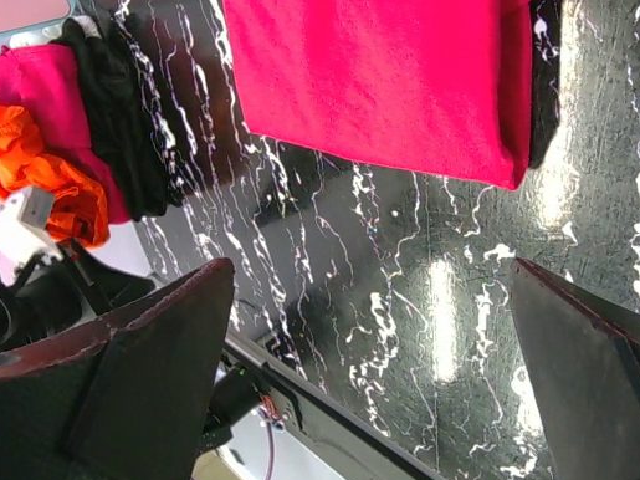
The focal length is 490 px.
end effector tip to the red cloth at (378, 14) distance (centimetres): 13.6
